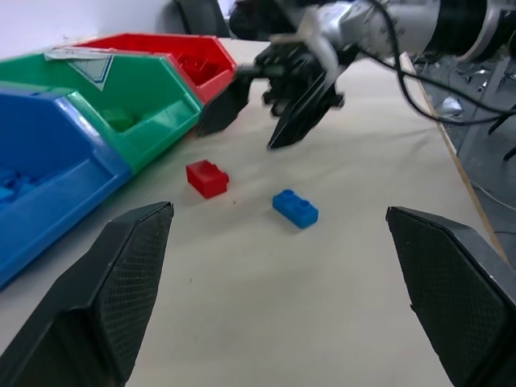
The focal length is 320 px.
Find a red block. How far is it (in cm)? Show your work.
Pixel: (205, 176)
Edges: (192, 163), (222, 192)
Span in the image = sqrt((222 - 192)^2 + (192 - 163)^2) = 42 px
Actual span: about 3.4 cm
Distance from the camera = focal length * actual span / span in the image = 320 * 3.4 / 42 = 25.9 cm
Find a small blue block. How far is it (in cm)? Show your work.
Pixel: (296, 209)
Edges: (277, 194), (314, 222)
Span in the image = sqrt((314 - 277)^2 + (222 - 194)^2) = 46 px
Actual span: about 3.2 cm
Distance from the camera = focal length * actual span / span in the image = 320 * 3.2 / 46 = 22.3 cm
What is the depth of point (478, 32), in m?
0.273
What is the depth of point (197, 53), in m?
0.387
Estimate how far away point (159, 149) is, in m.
0.246
